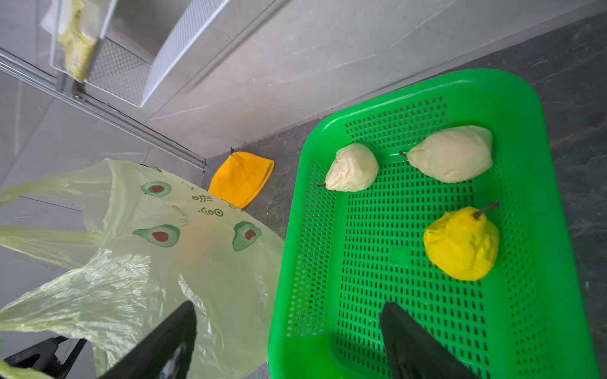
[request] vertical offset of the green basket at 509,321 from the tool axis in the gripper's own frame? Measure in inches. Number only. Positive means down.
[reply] 4.7
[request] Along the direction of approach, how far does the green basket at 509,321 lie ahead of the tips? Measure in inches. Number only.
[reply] 3.0
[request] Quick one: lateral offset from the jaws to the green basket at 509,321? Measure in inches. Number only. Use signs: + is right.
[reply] 8.6
